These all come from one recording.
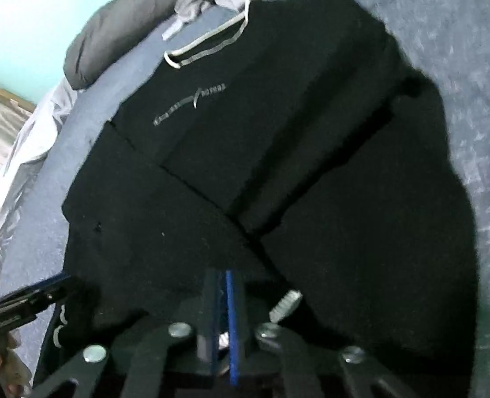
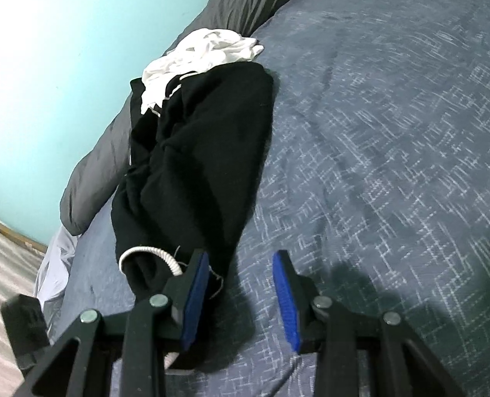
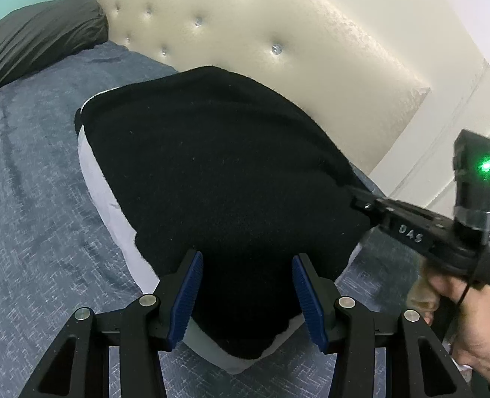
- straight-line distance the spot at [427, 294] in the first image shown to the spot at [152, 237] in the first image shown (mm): 187
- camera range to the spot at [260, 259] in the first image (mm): 148
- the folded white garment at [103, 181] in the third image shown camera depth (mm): 174
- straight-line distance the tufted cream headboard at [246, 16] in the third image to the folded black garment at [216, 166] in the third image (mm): 340
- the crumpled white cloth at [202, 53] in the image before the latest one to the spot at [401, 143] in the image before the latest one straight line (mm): 534
